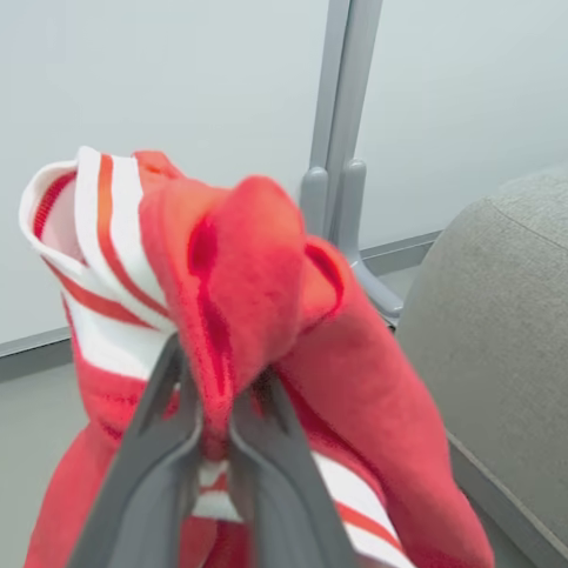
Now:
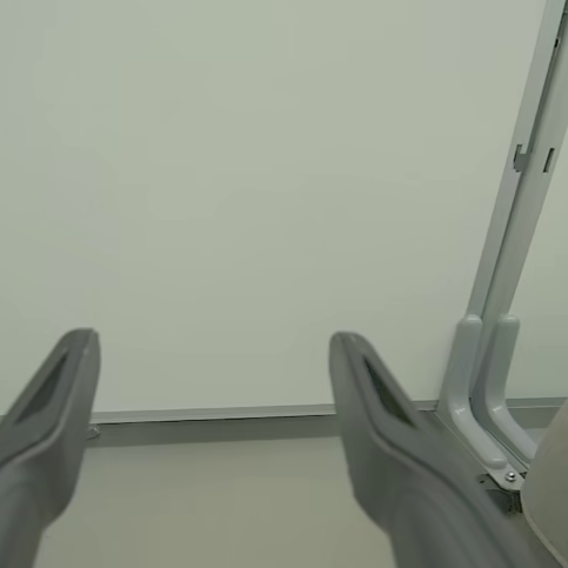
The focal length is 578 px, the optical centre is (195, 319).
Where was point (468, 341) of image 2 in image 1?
[315, 198]
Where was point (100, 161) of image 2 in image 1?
out of view
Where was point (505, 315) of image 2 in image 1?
[350, 161]
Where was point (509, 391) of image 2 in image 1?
[363, 243]
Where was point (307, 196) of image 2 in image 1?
[96, 45]
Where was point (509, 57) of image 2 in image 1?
out of view
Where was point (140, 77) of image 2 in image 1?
out of view
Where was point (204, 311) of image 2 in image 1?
out of view
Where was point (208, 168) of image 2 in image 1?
out of view
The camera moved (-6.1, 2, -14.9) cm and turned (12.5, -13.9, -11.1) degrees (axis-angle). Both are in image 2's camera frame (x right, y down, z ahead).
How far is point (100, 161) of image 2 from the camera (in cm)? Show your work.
Same point in image 1: out of view, so can't triangulate
Depth ≈ 71.3 cm
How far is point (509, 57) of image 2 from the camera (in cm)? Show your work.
Same point in image 1: out of view, so can't triangulate
Depth ≈ 73.7 cm
